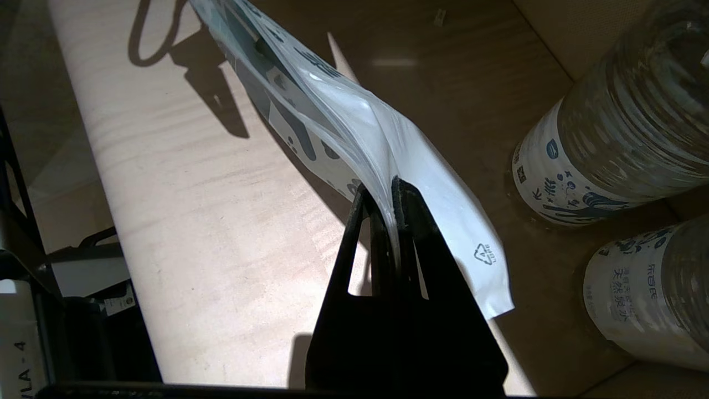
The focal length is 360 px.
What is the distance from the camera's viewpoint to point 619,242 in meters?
0.194

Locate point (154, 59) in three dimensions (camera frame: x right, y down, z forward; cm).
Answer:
(-16.0, -10.7, 28.1)

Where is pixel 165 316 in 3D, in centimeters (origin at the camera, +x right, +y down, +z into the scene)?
(-12.2, 7.7, 22.7)

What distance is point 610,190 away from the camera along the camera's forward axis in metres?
0.162

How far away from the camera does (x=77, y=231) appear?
1.004 metres

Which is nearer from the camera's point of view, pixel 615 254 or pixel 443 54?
pixel 615 254

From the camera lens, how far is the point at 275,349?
0.219 m

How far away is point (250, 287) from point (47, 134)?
1279 millimetres

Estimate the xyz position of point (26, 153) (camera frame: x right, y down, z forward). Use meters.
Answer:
(-1.009, -0.128, 1.086)

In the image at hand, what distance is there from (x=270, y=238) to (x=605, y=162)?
19.1 centimetres

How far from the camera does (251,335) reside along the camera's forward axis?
22.1cm

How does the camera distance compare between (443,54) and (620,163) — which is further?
(443,54)

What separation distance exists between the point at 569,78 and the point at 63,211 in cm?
126.7

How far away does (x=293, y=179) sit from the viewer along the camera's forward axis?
25.2 cm

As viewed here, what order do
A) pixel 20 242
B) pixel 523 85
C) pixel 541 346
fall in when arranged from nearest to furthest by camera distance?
1. pixel 541 346
2. pixel 523 85
3. pixel 20 242

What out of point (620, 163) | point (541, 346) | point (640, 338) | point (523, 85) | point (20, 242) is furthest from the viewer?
point (20, 242)

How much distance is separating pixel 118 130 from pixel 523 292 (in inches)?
12.06

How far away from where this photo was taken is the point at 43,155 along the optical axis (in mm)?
1088

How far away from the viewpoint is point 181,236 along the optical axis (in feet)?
0.791

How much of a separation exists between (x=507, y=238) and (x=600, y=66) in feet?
0.392

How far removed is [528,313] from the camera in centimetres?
22.1

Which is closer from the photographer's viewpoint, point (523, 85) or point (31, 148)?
point (523, 85)

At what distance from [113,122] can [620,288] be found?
1.117 ft
